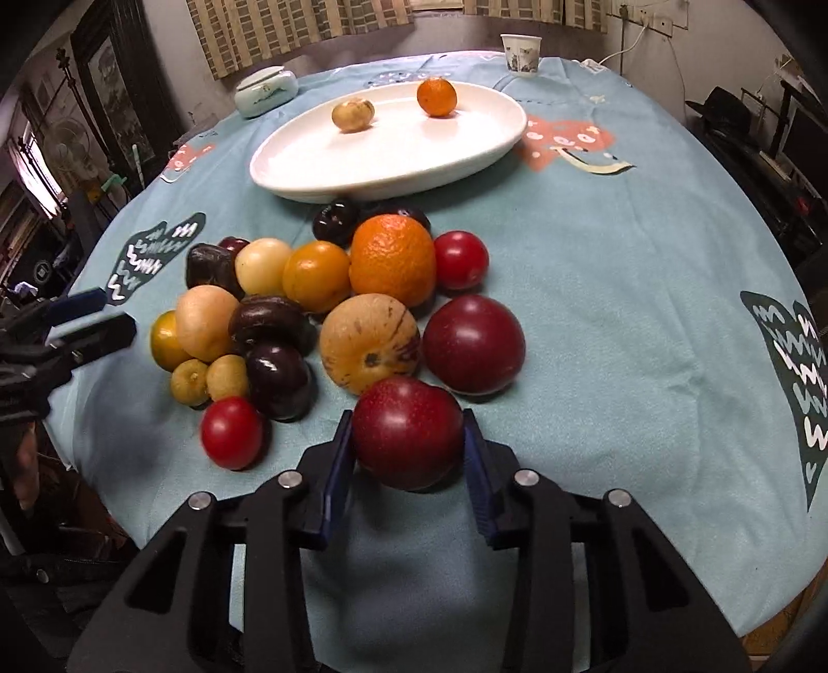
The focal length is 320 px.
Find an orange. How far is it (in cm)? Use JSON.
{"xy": [392, 251], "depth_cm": 13.1}
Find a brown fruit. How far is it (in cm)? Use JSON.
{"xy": [369, 337], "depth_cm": 11.6}
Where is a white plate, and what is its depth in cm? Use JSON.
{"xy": [407, 152], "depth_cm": 24.1}
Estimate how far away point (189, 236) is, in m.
0.25
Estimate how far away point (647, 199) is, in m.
0.18
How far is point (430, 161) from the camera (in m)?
0.23
